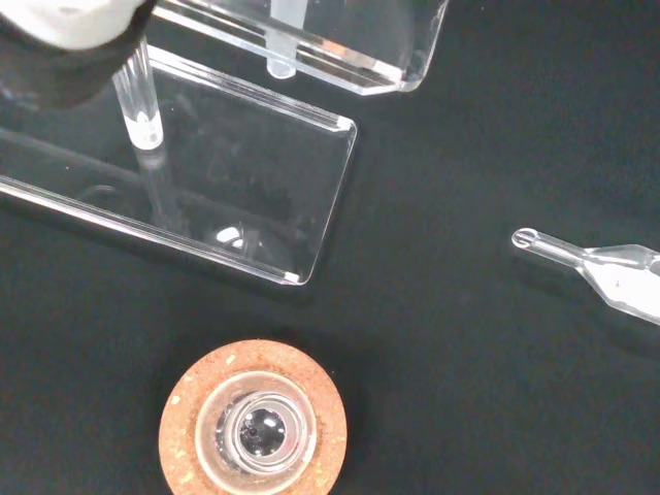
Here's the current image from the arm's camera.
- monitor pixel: No monitor in view
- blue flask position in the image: Can't see any blue flask
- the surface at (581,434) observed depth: 31 centimetres
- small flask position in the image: (253,434)
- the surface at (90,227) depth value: 30 centimetres
